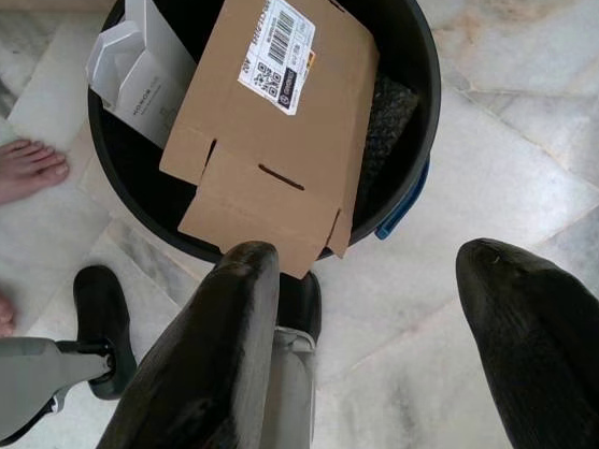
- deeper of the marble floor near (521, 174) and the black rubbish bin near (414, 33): the marble floor
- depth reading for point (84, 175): 66.9 centimeters
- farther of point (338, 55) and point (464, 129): point (464, 129)
